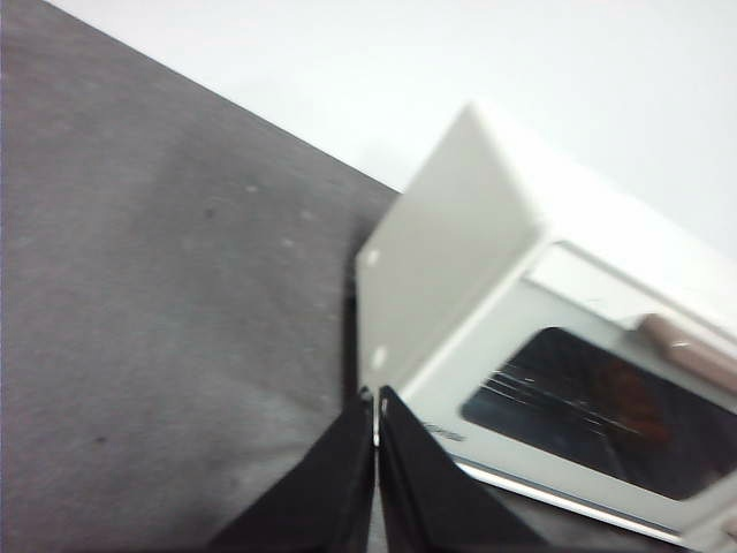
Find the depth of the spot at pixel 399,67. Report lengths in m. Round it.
Approx. 0.67 m.

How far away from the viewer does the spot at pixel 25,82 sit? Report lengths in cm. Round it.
Approx. 47 cm.

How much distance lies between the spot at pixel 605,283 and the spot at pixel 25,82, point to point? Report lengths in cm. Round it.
Approx. 51 cm.

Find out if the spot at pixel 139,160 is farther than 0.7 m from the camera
Nope.

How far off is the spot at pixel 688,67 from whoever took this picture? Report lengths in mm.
Approx. 678 mm.

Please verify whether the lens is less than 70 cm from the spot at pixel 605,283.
Yep.

